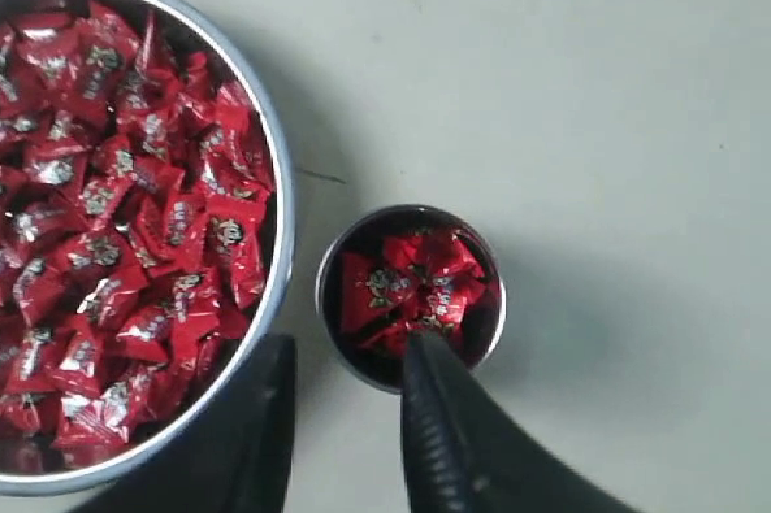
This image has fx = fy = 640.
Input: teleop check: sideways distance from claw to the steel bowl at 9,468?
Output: Left 146 millimeters.
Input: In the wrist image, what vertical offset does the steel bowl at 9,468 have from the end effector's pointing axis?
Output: Down 130 millimeters.
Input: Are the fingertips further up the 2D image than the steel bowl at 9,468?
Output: Yes.
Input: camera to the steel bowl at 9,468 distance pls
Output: Around 278 millimeters.
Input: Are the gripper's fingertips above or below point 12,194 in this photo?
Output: Below.
